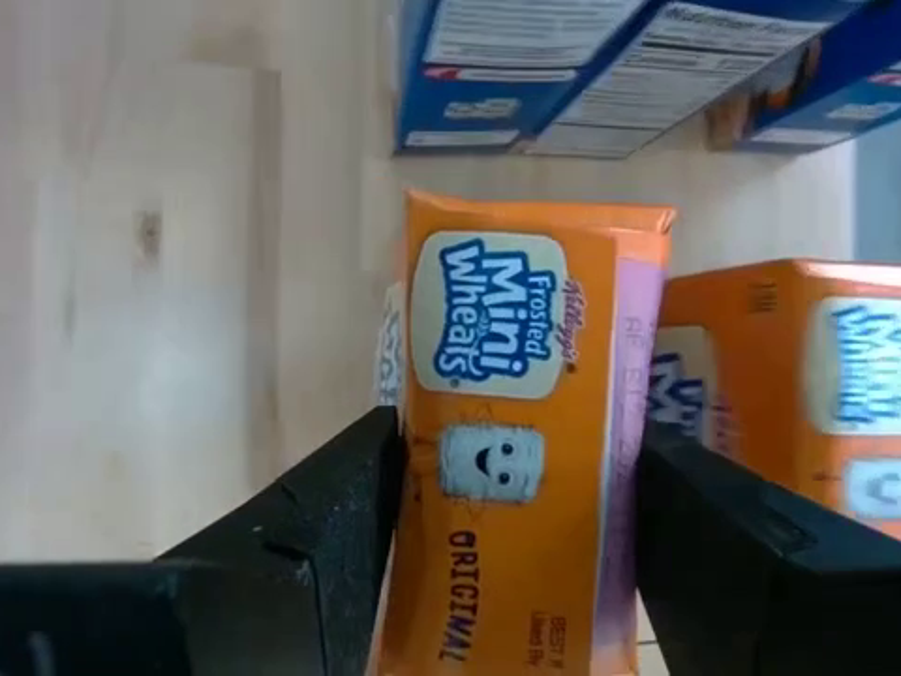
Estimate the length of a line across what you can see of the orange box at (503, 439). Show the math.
Actual size: about 3.2 cm
Endpoints: (406, 431), (635, 450)
Size in pixels = sqrt((635 - 406)^2 + (450 - 431)^2) = 230 px
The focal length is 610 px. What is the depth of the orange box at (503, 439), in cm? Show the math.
Depth = focal length * actual size / size in pixels = 610 * 3.2 / 230 = 8.5 cm
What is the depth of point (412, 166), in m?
0.207
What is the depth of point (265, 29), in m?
0.240
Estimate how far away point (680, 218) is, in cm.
22.7
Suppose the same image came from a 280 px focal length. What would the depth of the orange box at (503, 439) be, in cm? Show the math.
Depth = focal length * actual size / size in pixels = 280 * 3.2 / 230 = 3.9 cm
